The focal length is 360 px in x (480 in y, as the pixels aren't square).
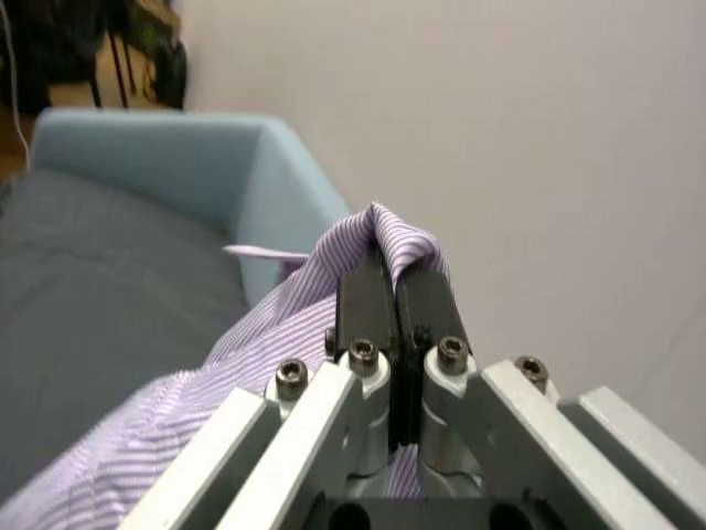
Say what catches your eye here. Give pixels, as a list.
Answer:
- shirt [281,331]

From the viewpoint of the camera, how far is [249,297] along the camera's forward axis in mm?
1048

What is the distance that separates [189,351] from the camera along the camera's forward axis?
787 millimetres
